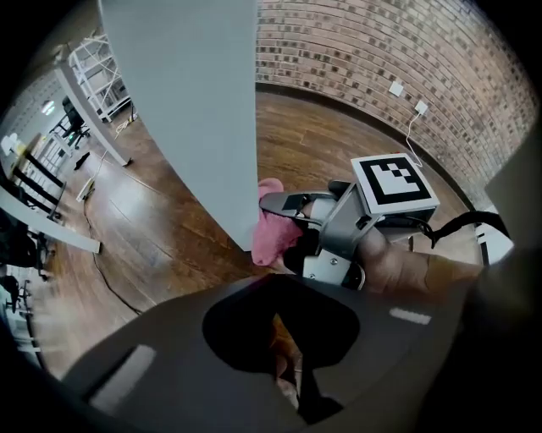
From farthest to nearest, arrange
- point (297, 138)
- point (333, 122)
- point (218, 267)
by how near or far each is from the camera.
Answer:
point (333, 122)
point (297, 138)
point (218, 267)

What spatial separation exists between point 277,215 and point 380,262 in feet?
0.359

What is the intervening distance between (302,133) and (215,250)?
69.4 cm

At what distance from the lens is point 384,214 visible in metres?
0.074

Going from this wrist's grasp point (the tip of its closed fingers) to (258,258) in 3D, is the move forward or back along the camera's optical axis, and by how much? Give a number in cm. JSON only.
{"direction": "forward", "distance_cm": 4.8}

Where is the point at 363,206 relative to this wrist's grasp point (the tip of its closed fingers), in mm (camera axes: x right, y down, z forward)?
(60, -57, -25)

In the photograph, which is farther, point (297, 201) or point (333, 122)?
point (333, 122)

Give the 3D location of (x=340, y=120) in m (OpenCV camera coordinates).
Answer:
(0.496, -0.676, 0.766)

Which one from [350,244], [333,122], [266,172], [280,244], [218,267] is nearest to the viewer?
[350,244]

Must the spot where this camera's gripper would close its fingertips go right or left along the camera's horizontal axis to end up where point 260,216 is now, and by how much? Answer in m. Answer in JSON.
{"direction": "left", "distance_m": 0.025}

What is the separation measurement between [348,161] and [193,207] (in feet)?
2.327

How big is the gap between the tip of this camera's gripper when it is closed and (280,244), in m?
0.044

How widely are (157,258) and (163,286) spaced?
9.2cm

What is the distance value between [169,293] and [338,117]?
1.336m

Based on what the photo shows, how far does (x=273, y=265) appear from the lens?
34.5 centimetres

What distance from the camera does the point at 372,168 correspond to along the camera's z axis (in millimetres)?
93

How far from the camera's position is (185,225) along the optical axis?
37.5 cm

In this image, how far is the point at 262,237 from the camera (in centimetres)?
15.5

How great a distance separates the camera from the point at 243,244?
278 mm

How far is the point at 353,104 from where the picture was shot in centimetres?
73.1

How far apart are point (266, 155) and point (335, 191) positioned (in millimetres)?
484

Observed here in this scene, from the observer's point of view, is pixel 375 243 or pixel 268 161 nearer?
pixel 375 243

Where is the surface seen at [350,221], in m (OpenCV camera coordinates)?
(0.056, 0.007, 0.086)

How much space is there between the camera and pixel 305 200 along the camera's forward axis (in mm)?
129

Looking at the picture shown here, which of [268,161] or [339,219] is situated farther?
[268,161]

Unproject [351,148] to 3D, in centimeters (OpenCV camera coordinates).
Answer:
(44.2, -35.9, 61.7)

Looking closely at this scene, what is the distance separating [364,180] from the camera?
0.298ft
